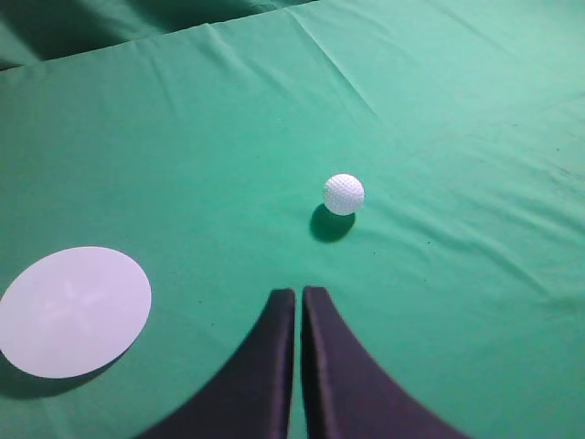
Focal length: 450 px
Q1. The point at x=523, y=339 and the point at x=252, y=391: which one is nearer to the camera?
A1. the point at x=252, y=391

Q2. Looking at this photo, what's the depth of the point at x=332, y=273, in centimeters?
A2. ~40.2 centimetres

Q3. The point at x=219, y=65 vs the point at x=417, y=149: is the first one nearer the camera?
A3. no

